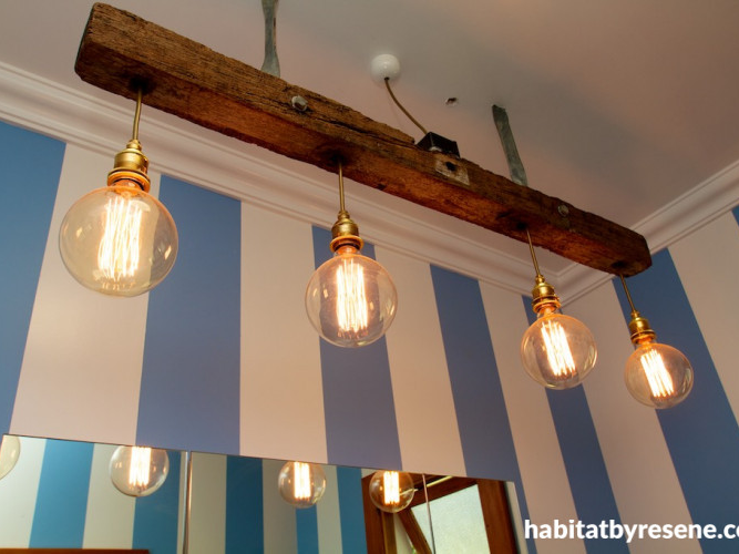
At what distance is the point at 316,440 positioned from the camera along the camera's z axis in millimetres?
1792

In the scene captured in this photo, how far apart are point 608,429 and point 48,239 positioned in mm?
2227

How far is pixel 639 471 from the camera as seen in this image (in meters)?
2.37

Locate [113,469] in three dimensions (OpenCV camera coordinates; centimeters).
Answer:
(-63, 47, 145)

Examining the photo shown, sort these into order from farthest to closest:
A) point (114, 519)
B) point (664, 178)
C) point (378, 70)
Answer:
point (664, 178) → point (378, 70) → point (114, 519)

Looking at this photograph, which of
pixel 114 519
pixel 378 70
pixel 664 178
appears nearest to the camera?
pixel 114 519

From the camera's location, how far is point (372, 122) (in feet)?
4.46

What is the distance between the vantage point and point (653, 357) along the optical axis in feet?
5.40

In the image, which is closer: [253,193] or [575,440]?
[253,193]

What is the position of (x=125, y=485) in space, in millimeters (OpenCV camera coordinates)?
(-600, 514, 1459)

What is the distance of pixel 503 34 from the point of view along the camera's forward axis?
176 cm

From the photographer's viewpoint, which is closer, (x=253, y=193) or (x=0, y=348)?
(x=0, y=348)

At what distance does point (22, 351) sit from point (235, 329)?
572mm

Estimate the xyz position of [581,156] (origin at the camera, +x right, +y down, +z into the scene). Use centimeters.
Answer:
(79, -45, 222)

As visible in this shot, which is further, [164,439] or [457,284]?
[457,284]

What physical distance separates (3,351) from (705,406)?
2314 mm

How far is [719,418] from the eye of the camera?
2185 mm

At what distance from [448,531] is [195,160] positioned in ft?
4.88

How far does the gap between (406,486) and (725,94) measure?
1.69 m

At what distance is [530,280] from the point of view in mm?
2796

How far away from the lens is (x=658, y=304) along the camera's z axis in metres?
2.48

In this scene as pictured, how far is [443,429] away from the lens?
6.93 ft

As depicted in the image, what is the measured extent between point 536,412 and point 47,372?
180cm
